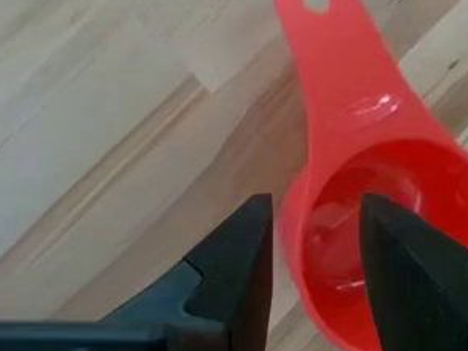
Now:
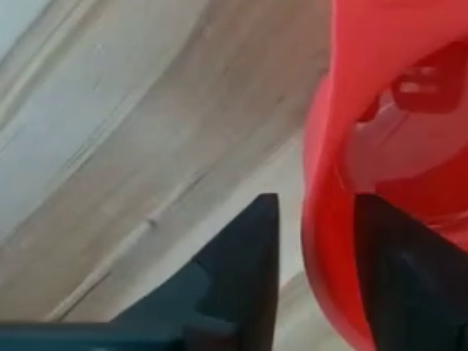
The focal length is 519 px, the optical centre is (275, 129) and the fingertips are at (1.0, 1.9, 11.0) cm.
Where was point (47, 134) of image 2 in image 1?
[111, 221]
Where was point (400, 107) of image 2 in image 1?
[339, 205]
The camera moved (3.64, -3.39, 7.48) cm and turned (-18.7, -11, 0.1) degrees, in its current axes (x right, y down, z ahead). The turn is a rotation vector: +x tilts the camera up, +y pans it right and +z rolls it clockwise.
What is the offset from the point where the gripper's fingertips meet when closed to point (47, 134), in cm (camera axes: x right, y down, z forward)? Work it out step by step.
In image 1: (111, 221)
Lens distortion: small
Corrected for the turn = (111, 221) rotated by (18.7, 11, -0.1) degrees = (217, 49)
Parallax in x = 217 − 47 = 170 px
Pixels from centre = 217 − 275 = -58 px
Depth = (focal length × move right − pixels from centre × move ahead) / parallax = (519 × 3.64 − (-58) × 7.48) / 170 = (1889.16 − (-433.84)) / 170 = 2323 / 170 = 13.7 cm
Right of the camera = (x − centre x) × depth / focal length = (47 − 275) × 13.7 / 519 = -6.0 cm
Down from the camera = (y − centre y) × depth / focal length = (134 − 129) × 13.7 / 519 = 0.1 cm
From the fingertips = (right, down, depth) − fingertips = (-6.0, 0.1, 13.7) − (1.0, 1.9, 11.0) = (-7.0, -1.8, 2.7) cm
Between the fingers? no
